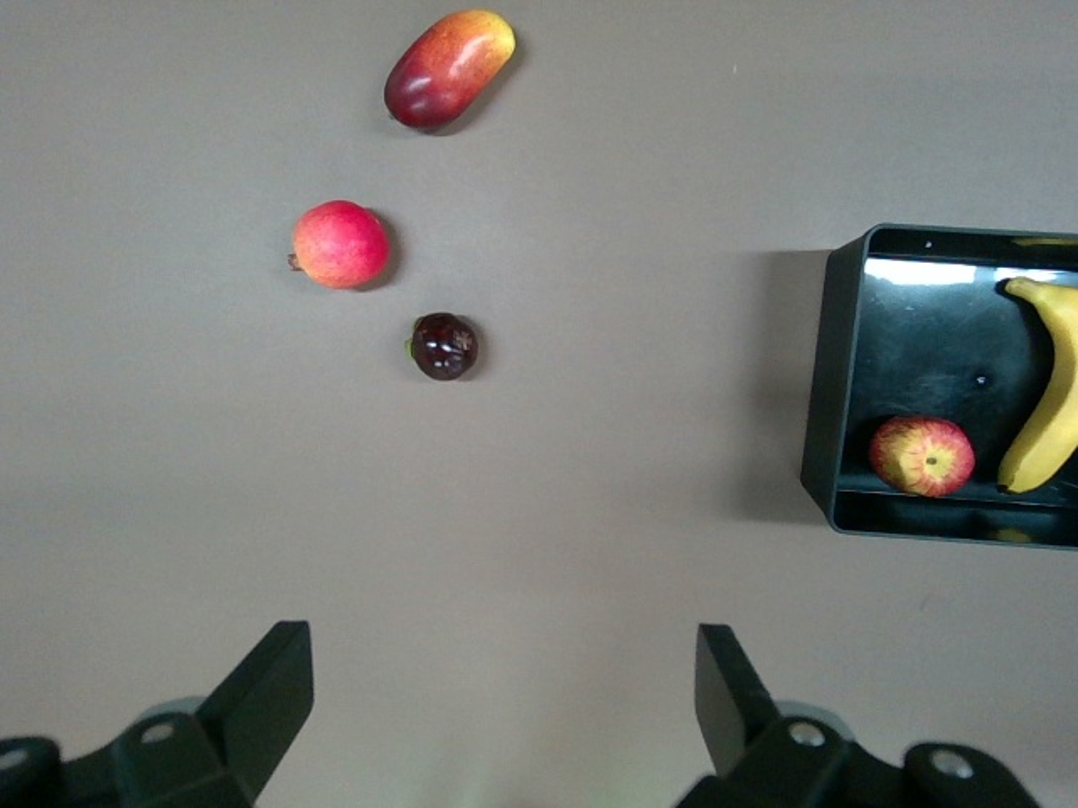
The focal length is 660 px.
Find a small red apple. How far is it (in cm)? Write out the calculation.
Pixel: (918, 453)
Edge pixels: (922, 416), (922, 495)
Apparent span = 495 - 416 = 79 px
Real span ≈ 6.7 cm
Depth = focal length * real span / apparent span = 660 * 6.7 / 79 = 56.0 cm
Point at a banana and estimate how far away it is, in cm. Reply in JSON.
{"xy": [1046, 441], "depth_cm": 56.4}
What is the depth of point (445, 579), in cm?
65.7
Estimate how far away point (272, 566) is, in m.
0.668
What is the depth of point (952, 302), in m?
0.586
